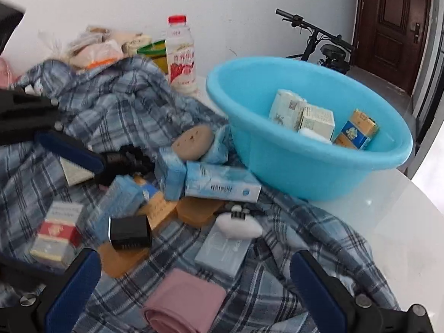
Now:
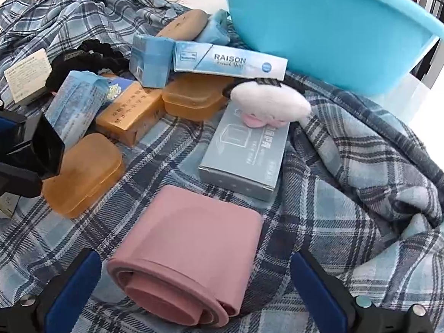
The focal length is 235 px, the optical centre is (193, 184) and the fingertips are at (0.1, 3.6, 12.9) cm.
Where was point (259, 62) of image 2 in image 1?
[241, 189]
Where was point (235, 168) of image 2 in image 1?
[214, 263]
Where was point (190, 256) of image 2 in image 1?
[183, 307]
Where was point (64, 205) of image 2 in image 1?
[110, 268]
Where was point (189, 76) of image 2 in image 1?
[194, 199]
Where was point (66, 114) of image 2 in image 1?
[115, 212]
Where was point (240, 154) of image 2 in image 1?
[219, 254]
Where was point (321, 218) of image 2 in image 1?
[261, 294]
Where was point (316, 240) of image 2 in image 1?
[257, 306]
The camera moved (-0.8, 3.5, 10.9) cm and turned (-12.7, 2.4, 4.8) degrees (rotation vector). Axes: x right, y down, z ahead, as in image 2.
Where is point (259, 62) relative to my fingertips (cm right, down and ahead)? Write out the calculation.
In image 1: (241, 189)
Lens distortion: too large to triangulate
Estimated depth ≈ 15.6 cm
Right of the camera ≈ 5.0 cm
Down from the camera ≈ -9.3 cm
Offset = (right, down, depth) - fingertips = (5.0, -9.3, 15.6) - (0.1, 3.6, 12.9) = (4.9, -12.9, 2.7) cm
Between the fingers? no
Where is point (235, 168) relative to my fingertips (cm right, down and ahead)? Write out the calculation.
In image 1: (214, 263)
Lens distortion: too large to triangulate
Estimated depth ≈ 13.2 cm
Right of the camera = (x - centre x) · depth / focal length = (235 - 193) · 13.2 / 235 = 2.4 cm
Down from the camera = (y - centre y) · depth / focal length = (168 - 184) · 13.2 / 235 = -0.9 cm
Offset = (right, down, depth) - fingertips = (2.4, -0.9, 13.2) - (0.1, 3.6, 12.9) = (2.3, -4.5, 0.3) cm
Between the fingers? no
